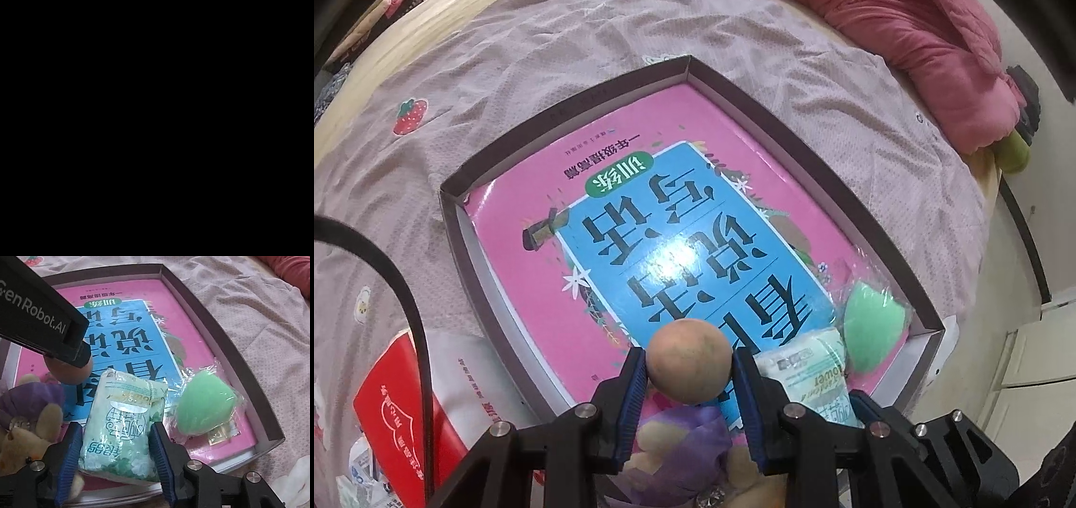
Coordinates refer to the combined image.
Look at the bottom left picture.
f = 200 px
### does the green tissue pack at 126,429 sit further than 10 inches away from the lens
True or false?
False.

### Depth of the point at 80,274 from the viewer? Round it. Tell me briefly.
The camera is 10 inches from the point at 80,274.

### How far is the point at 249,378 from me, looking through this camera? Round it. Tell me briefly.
Depth: 7 inches.

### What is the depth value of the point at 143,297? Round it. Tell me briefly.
I'd say 11 inches.

